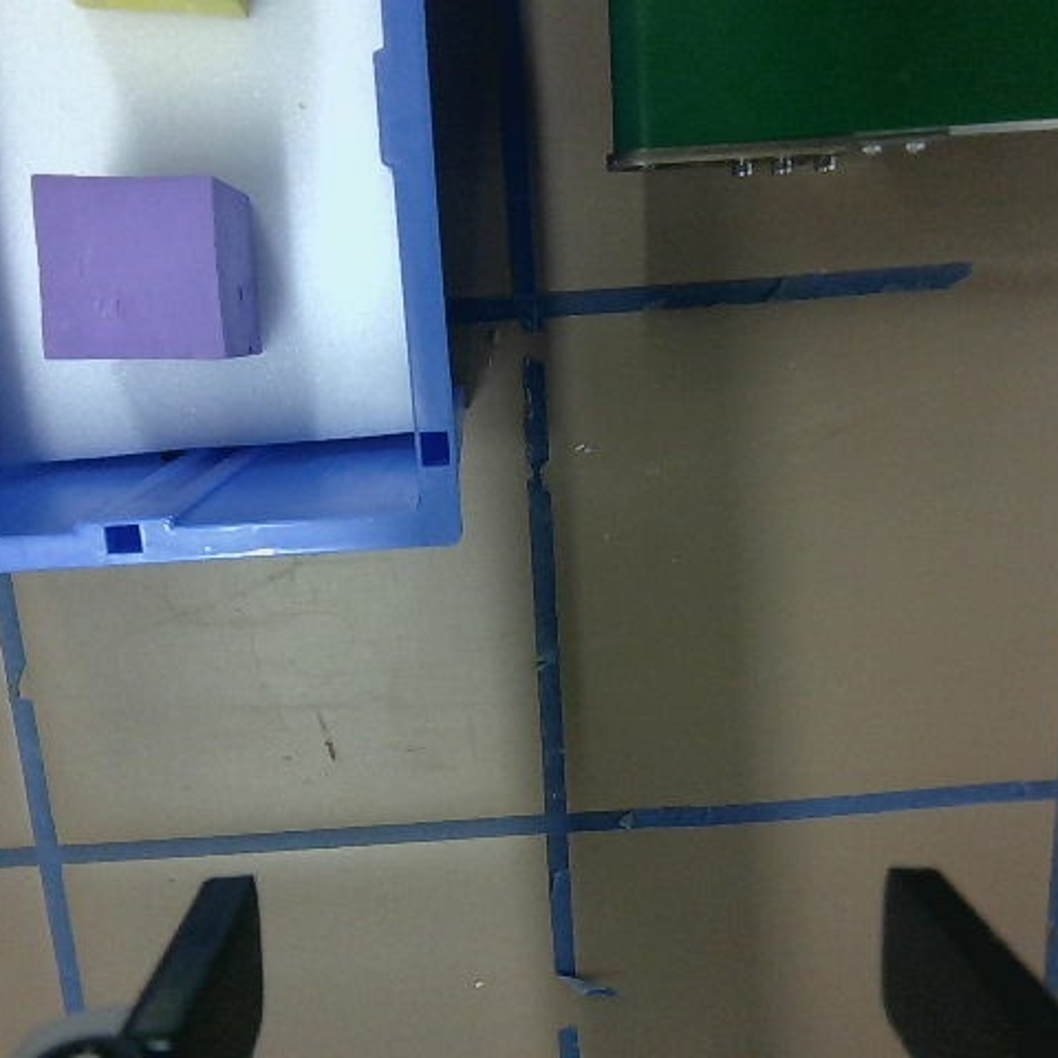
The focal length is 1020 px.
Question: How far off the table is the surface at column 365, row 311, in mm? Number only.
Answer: 32

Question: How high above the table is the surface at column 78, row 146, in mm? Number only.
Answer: 32

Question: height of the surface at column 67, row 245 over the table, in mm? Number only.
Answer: 94

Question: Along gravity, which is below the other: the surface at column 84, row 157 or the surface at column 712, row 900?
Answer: surface at column 712, row 900

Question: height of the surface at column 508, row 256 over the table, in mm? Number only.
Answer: 0

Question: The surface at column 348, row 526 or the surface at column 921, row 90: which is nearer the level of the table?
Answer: surface at column 921, row 90

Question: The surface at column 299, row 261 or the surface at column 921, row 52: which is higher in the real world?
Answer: surface at column 921, row 52

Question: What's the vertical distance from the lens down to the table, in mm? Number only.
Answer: 436

